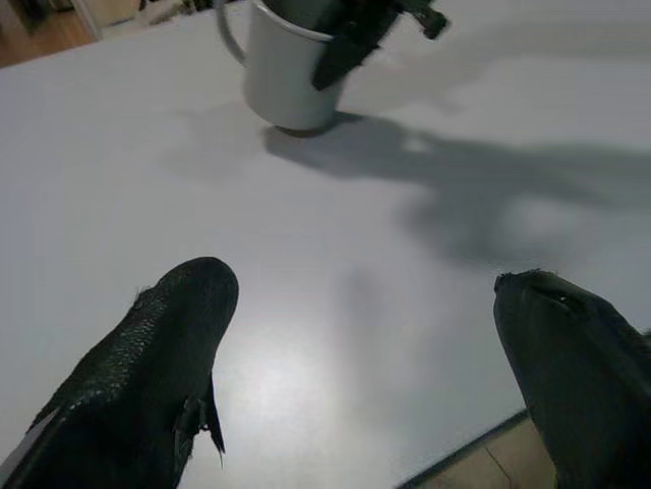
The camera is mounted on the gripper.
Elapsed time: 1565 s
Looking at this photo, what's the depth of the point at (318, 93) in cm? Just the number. 31.1
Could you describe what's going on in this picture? Two dark gripper fingers reach in from the bottom of the view, over a smooth white surface. Near the top, a pale mug stands with another dark, jaw-like object touching its rim, and a broad shadow falls across the surface to the right. A bit of brownish floor shows at the corners.
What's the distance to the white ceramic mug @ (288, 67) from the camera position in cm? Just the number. 28.9
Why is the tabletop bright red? It isn't red; it's white.
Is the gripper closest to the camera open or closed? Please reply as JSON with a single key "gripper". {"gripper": "open"}
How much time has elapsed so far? 1565 seconds have elapsed.
